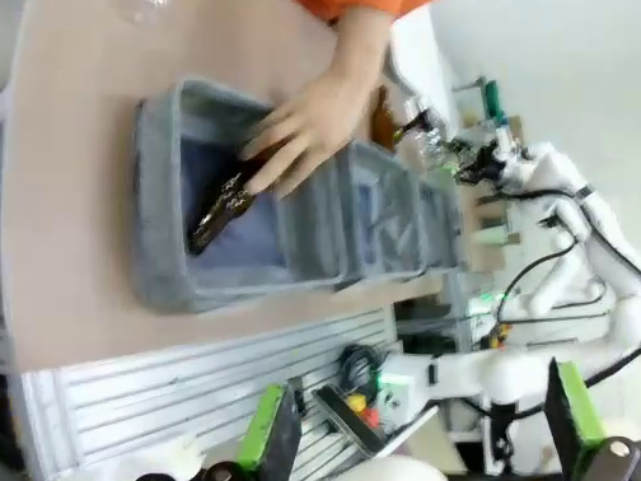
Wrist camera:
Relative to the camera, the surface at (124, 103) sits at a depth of 45.0 centimeters.
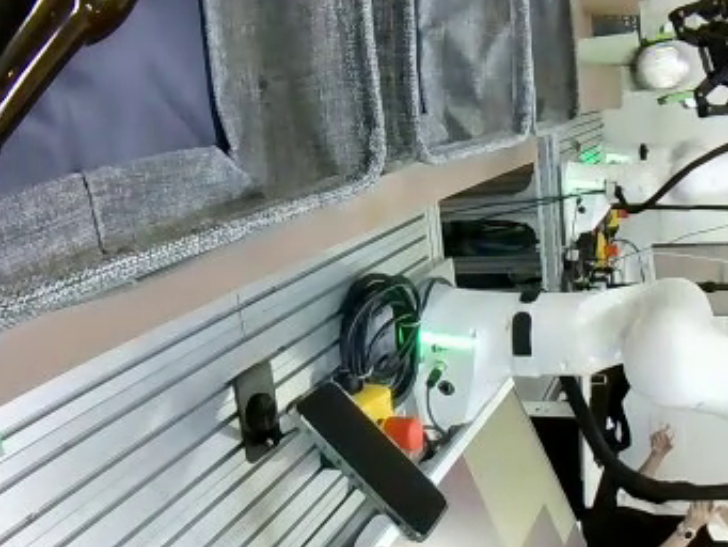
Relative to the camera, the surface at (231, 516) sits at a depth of 66.7 centimeters.
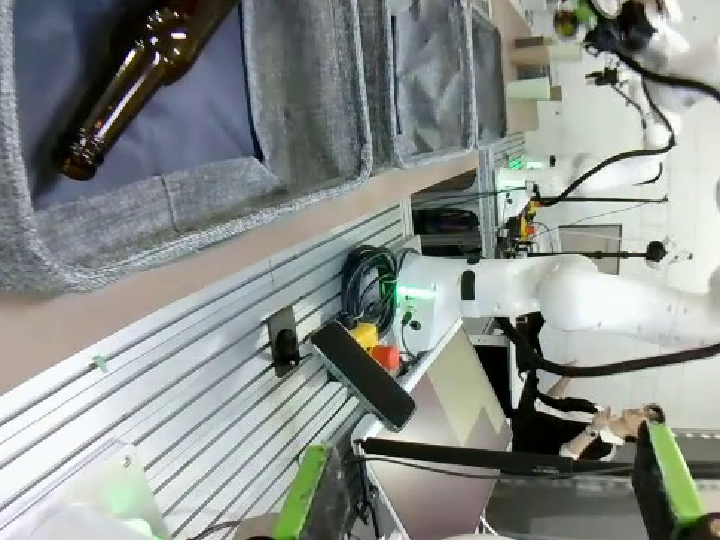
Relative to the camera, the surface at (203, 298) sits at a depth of 58.1 centimeters.
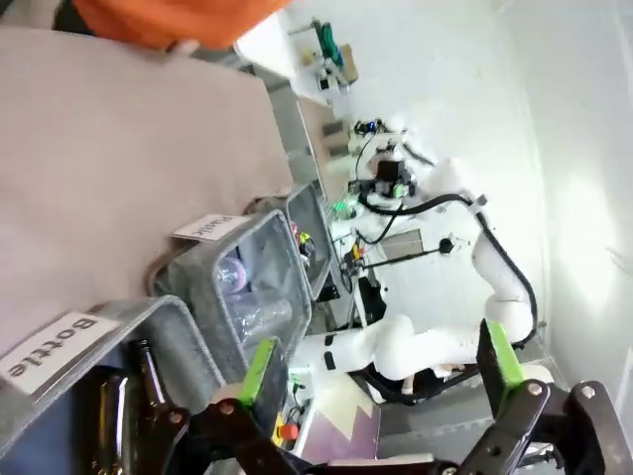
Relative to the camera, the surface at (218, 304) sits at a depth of 38.8 centimeters.
